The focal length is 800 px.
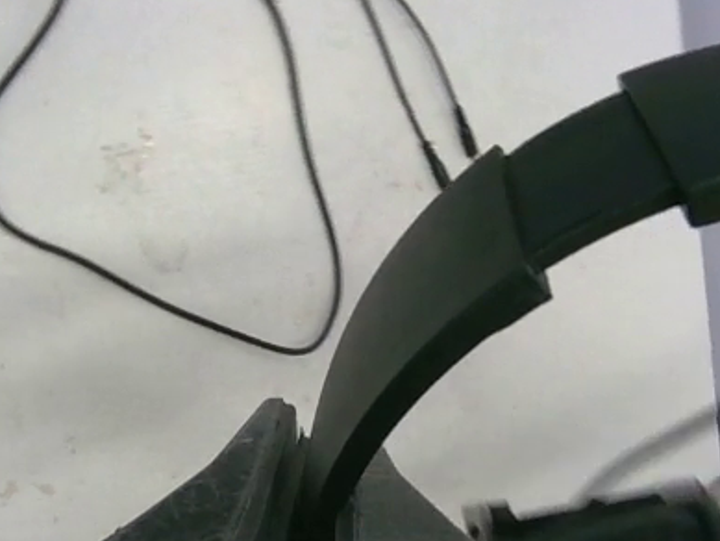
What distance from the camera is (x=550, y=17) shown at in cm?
58.7

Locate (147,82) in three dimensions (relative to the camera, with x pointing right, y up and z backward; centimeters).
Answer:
(-10.3, 9.0, -39.2)

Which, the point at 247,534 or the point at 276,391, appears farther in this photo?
the point at 276,391

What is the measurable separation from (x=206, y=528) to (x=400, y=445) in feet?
1.363

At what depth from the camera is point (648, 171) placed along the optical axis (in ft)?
0.250

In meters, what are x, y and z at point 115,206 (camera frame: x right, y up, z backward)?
(-0.116, 0.030, -0.380)

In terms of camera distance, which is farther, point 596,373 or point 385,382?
point 596,373

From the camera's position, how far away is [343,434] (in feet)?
0.300

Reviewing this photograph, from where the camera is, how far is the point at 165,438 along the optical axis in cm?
39.1

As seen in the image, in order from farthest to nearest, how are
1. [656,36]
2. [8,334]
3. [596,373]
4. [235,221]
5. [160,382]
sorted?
[656,36] > [596,373] > [235,221] > [160,382] > [8,334]

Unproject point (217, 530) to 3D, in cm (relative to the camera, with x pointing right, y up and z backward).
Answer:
(-1.5, -2.8, -8.4)

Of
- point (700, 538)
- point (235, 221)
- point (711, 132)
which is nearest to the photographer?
point (711, 132)

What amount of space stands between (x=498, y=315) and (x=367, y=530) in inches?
1.06

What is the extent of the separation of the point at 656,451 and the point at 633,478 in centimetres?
3.8

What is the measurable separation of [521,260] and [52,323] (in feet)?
1.058

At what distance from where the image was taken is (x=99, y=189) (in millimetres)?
375

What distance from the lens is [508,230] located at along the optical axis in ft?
0.266

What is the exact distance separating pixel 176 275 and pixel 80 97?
9.4 cm

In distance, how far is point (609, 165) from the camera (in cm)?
7.9

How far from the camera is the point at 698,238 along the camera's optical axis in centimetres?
71.7

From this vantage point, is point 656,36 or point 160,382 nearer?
point 160,382

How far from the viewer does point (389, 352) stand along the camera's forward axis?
89 millimetres
